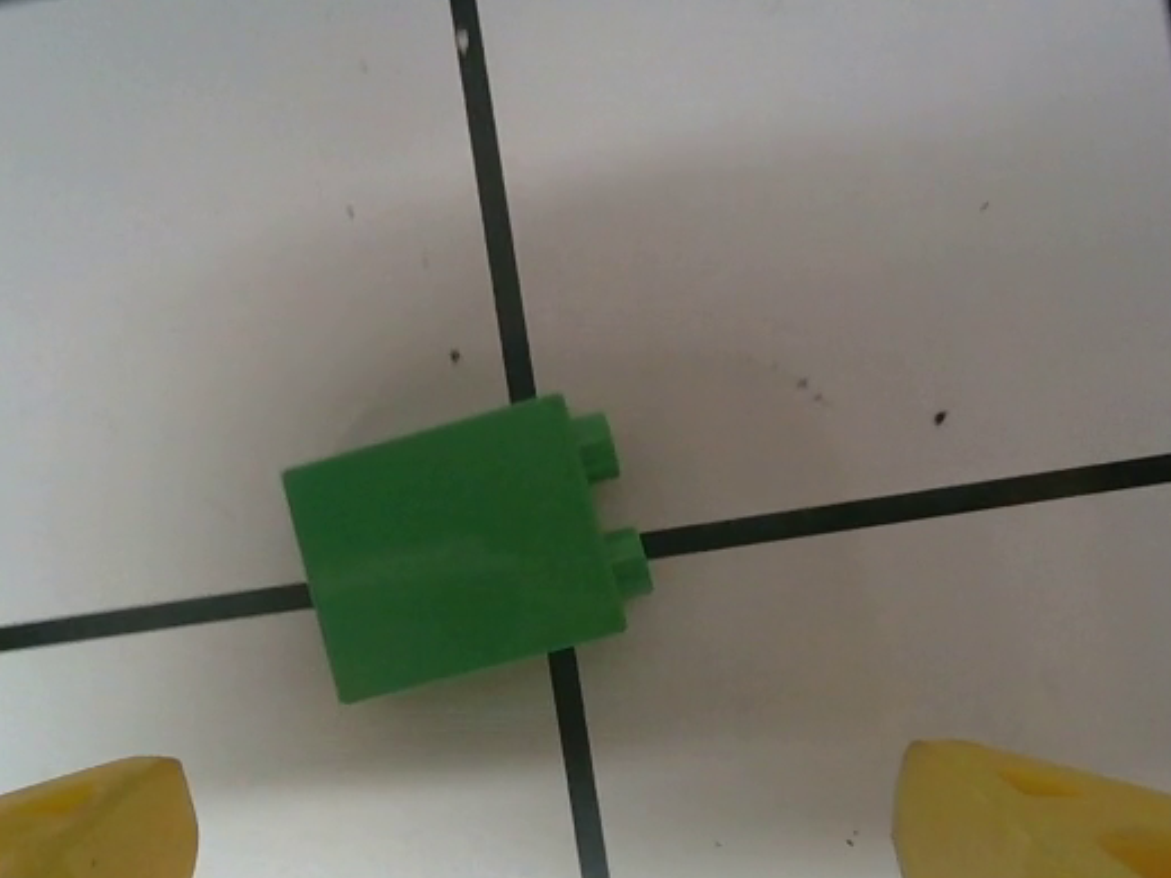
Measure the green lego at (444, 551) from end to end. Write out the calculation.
True span ≈ 3.8 cm
Edge pixels: (311, 588), (593, 511)
Span in pixels = √((593 − 311)² + (588 − 511)²) = 292 px
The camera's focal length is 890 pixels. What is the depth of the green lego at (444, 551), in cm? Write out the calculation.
Distance = focal length × true span / span in pixels = 890 × 3.8 / 292 = 11.6 cm
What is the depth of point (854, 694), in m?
0.123
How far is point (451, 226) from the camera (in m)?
0.131
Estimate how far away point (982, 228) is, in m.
0.125
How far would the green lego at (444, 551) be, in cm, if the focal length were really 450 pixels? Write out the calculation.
Distance = focal length × true span / span in pixels = 450 × 3.8 / 292 = 5.9 cm
